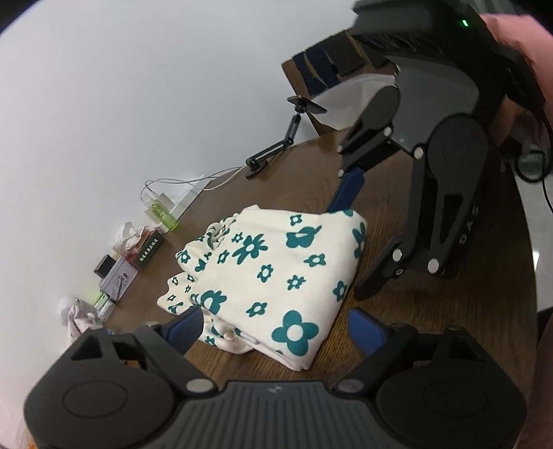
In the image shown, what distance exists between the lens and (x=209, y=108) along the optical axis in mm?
804

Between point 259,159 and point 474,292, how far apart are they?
1.626 feet

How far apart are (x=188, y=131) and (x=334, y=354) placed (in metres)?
0.827

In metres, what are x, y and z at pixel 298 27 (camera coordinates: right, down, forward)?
(0.091, -0.907, 0.777)

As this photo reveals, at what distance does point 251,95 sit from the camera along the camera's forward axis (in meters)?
0.918

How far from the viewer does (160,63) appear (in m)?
0.661

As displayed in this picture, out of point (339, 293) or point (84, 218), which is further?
point (84, 218)

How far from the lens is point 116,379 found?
0.179 ft

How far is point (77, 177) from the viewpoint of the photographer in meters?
0.540

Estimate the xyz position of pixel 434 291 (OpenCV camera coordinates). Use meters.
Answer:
(0.103, 0.029, 0.144)

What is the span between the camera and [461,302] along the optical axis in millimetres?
127

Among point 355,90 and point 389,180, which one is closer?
point 389,180

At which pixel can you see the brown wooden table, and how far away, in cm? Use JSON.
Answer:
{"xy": [431, 311], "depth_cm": 13.7}

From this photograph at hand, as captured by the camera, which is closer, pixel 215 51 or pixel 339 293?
pixel 339 293

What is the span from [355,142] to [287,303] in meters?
0.128

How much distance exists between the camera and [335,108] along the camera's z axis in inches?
25.90

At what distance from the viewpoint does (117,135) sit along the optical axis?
607 millimetres

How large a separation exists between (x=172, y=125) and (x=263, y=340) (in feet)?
2.623
